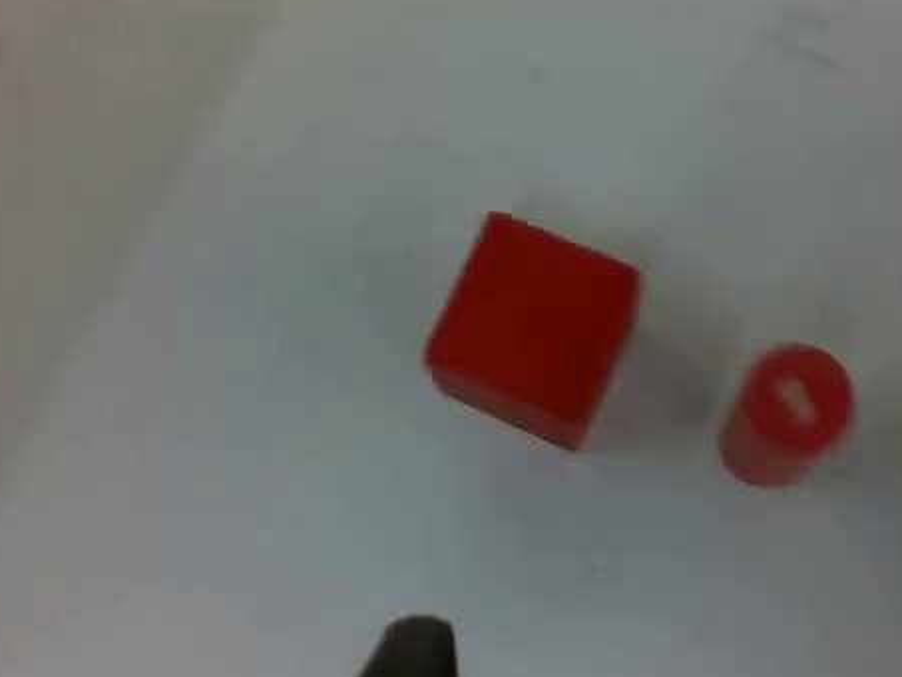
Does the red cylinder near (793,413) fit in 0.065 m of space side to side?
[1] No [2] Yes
2

